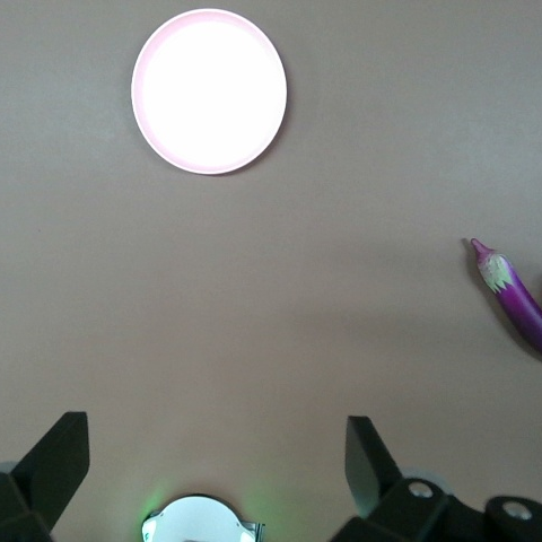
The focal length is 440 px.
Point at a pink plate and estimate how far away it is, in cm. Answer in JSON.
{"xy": [209, 90], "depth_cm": 56.7}
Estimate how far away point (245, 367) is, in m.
0.649
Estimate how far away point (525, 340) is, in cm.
62.2
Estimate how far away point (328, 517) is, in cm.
68.9
